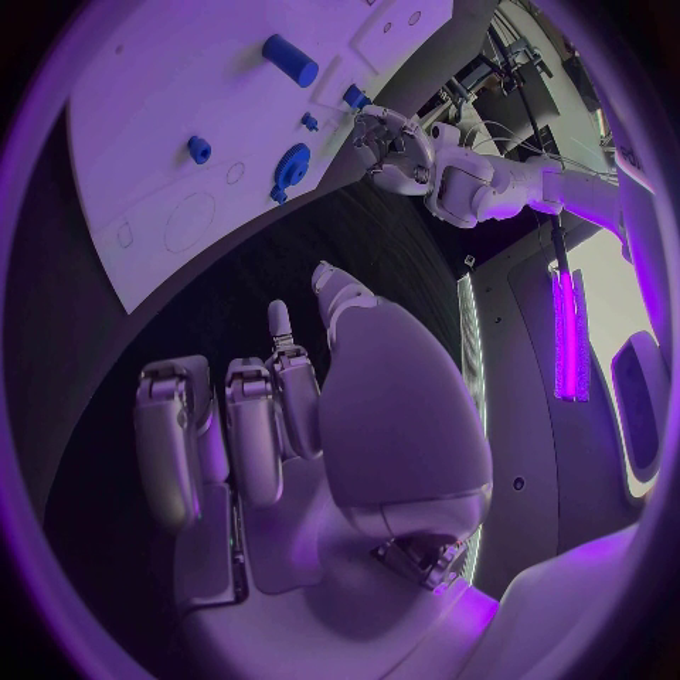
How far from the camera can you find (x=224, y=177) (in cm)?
15.7

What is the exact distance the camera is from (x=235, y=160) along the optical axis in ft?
0.503

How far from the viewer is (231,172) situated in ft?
0.525

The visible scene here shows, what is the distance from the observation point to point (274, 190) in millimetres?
253

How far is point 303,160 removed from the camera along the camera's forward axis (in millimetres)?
238

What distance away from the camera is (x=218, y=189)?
161 millimetres

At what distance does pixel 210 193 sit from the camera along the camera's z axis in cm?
15.4

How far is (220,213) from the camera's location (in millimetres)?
190

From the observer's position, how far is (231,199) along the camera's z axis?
0.191 m
